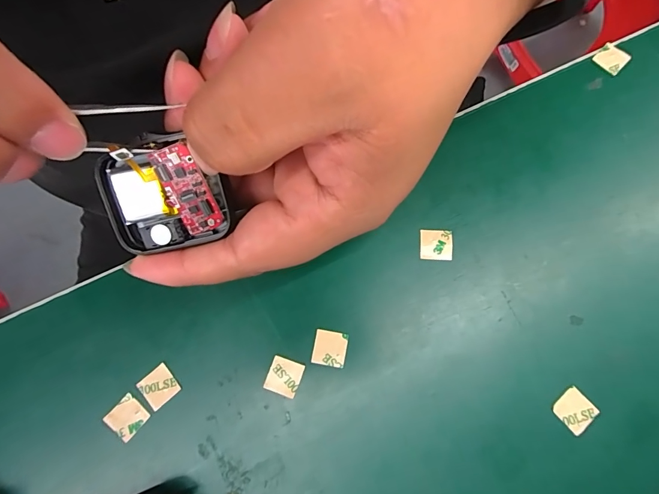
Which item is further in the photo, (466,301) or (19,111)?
(466,301)

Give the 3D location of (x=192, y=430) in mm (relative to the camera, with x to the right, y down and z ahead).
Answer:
(-61, 83, 169)

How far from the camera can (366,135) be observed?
3.83 inches

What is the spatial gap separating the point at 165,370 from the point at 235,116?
0.450ft

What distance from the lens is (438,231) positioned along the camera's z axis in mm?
182

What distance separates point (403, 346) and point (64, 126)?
15.1 cm

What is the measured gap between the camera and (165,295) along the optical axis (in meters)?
0.18

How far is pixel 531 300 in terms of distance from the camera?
174 millimetres

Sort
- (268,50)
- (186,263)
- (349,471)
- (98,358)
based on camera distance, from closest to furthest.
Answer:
1. (268,50)
2. (186,263)
3. (349,471)
4. (98,358)

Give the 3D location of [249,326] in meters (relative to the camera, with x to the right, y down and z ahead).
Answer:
(-0.038, 0.038, 0.179)

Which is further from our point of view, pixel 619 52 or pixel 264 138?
pixel 619 52

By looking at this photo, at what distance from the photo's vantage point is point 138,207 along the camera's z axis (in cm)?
13.2

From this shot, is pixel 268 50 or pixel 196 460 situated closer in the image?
pixel 268 50

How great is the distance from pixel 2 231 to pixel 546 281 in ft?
4.12

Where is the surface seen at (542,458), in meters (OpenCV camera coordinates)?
(0.093, 0.092, 0.157)

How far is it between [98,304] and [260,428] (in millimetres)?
100

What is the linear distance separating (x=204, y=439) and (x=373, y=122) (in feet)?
0.51

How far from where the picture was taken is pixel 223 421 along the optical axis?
170 millimetres

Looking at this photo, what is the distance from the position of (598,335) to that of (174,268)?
7.40 inches

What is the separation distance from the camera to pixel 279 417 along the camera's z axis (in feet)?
0.55

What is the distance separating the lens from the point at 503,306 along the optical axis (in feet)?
0.57

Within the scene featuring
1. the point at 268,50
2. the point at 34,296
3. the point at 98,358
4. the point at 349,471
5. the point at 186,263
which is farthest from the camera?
the point at 34,296

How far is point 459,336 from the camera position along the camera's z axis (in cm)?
17.3
